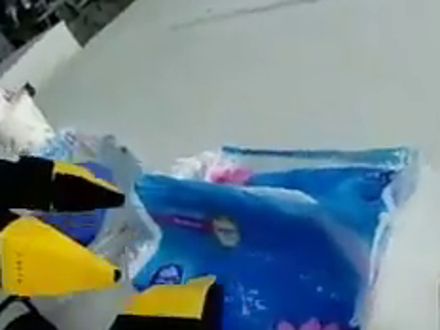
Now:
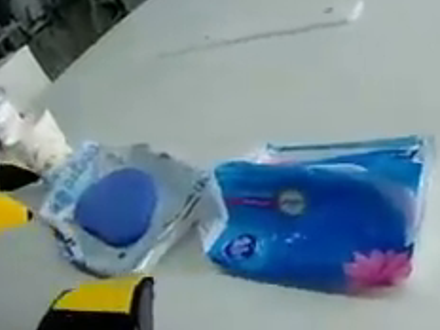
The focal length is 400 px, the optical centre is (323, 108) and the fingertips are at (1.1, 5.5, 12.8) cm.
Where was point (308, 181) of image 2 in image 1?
[242, 209]
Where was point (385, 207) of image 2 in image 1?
[335, 256]
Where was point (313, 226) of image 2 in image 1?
[249, 266]
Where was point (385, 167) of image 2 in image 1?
[339, 205]
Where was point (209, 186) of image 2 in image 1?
[131, 201]
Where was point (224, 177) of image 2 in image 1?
[145, 192]
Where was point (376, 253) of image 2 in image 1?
[311, 325]
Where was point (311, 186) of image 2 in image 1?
[246, 217]
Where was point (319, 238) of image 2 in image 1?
[254, 282]
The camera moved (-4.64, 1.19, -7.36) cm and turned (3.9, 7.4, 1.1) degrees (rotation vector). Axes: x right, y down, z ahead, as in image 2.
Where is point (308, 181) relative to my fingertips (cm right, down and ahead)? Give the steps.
Match in image 1: (242, 209)
Lens distortion: small
With the camera's turn undone = (242, 209) rotated by (-3.9, -7.4, -1.1) degrees = (187, 245)
Disparity in x = 187 - 308 = -121 px
Pixels from centre = 187 - 323 = -136 px
Depth = (focal length * move right - pixels from centre * move ahead) / disparity = (400 * (-4.64) - (-136) * (-7.36)) / (-121) = (-1856 - 1000.96) / (-121) = -2856.96 / (-121) = 23.6 cm
Right of the camera = (x - centre x) * depth / focal length = (308 - 323) * 23.6 / 400 = -0.9 cm
Down from the camera = (y - centre y) * depth / focal length = (181 - 108) * 23.6 / 400 = 4.3 cm
From the fingertips = (right, down, depth) - fingertips = (-0.9, 4.3, 23.6) - (1.1, 5.5, 12.8) = (-2.0, -1.2, 10.8) cm
Between the fingers? no
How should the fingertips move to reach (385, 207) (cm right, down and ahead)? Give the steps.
Match in image 1: (335, 256)
Lens distortion: small
With the camera's turn undone = (335, 256) rotated by (-3.9, -7.4, -1.1) degrees = (286, 289)
Disparity in x = 286 - 385 = -99 px
Pixels from centre = 286 - 323 = -37 px
Depth = (focal length * move right - pixels from centre * move ahead) / disparity = (400 * (-4.64) - (-37) * (-7.36)) / (-99) = (-1856 - 272.32) / (-99) = -2128.32 / (-99) = 21.5 cm
Right of the camera: about 3.4 cm
Down from the camera: about 5.5 cm
From the fingertips = (right, down, depth) - fingertips = (3.4, 5.5, 21.5) - (1.1, 5.5, 12.8) = (2.3, 0.0, 8.7) cm
Between the fingers? no
